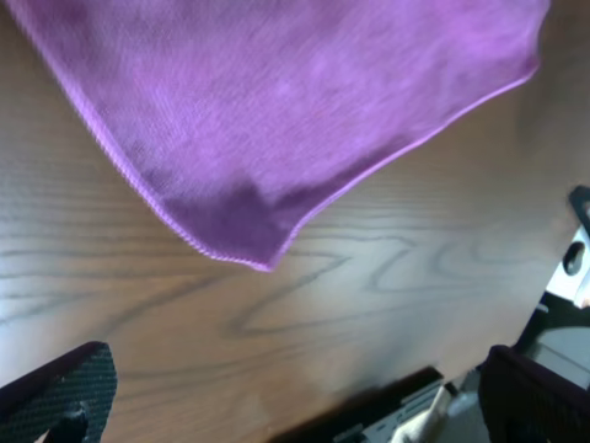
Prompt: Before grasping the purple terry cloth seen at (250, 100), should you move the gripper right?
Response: no

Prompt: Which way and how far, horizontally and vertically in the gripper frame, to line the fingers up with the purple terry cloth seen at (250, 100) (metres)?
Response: Go 0.022 m to the left and 0.038 m up.

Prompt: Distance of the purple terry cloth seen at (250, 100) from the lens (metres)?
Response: That's 0.205 m.

